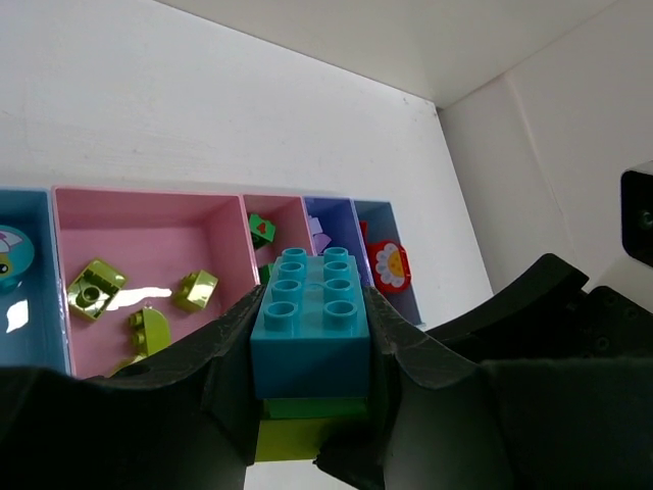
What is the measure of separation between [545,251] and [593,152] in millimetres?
192

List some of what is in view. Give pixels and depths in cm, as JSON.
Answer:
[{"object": "red flower brick", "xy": [390, 266], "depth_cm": 48.1}, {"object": "lime brick", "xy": [291, 439], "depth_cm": 11.9}, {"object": "wide pink bin", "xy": [143, 239], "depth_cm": 37.1}, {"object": "green brick", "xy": [315, 408], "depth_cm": 11.5}, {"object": "long cyan brick", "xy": [311, 326], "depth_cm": 10.7}]

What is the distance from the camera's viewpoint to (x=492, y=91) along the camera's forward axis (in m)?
0.820

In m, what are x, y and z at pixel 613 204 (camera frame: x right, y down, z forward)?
(0.486, -0.079, 0.676)

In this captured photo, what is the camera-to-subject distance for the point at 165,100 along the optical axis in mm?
434

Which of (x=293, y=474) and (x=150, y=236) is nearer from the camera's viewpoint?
(x=150, y=236)

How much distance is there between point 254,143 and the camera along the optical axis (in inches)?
19.59

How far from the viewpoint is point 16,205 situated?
274 mm

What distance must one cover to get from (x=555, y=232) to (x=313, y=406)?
2.512ft

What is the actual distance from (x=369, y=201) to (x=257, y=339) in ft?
1.342

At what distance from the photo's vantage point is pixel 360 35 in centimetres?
60.1

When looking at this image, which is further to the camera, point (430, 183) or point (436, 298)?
point (430, 183)

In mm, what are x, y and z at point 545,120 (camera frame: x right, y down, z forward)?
(408, -246, 749)

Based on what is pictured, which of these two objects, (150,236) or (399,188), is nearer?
(150,236)

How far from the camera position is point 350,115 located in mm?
646

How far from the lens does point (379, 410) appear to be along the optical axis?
0.091 metres

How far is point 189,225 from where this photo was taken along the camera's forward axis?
40.2 cm

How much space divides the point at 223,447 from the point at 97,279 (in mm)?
289
